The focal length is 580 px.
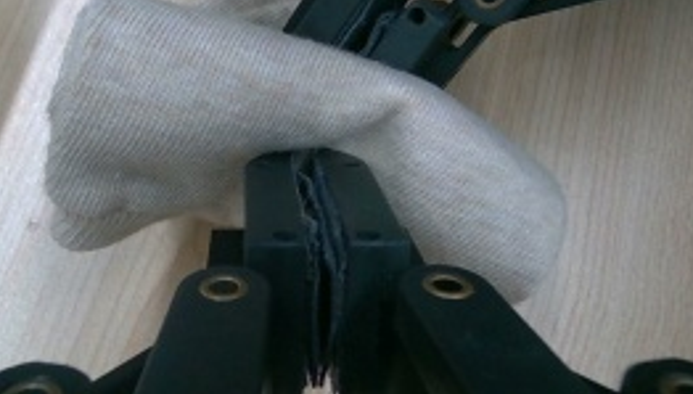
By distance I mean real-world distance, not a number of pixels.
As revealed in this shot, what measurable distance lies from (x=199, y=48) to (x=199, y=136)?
13mm

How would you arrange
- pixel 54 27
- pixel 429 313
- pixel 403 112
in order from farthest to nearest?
1. pixel 54 27
2. pixel 403 112
3. pixel 429 313

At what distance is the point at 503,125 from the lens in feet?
0.49

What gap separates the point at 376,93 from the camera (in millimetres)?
86

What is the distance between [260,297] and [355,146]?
34 millimetres

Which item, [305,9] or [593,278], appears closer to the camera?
[305,9]

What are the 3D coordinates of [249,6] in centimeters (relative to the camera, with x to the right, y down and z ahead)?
(-1.8, -3.6, 10.6)

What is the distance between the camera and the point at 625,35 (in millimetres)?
160

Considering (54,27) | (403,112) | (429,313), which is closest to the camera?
(429,313)

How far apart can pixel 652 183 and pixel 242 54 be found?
11.3 centimetres

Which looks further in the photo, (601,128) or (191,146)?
(601,128)

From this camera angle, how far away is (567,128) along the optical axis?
152 mm

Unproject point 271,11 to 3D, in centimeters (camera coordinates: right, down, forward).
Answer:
(-1.4, -3.4, 10.5)

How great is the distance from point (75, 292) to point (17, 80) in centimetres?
5.7

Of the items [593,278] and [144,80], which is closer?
[144,80]

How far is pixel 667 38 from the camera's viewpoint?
0.16 meters

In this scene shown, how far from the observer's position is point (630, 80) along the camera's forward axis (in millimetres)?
157

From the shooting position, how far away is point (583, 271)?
0.14 m

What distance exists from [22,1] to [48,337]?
0.287ft

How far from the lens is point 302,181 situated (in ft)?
0.28

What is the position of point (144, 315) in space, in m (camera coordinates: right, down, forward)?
(-0.046, 0.027, 0.126)

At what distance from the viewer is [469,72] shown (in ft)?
0.50
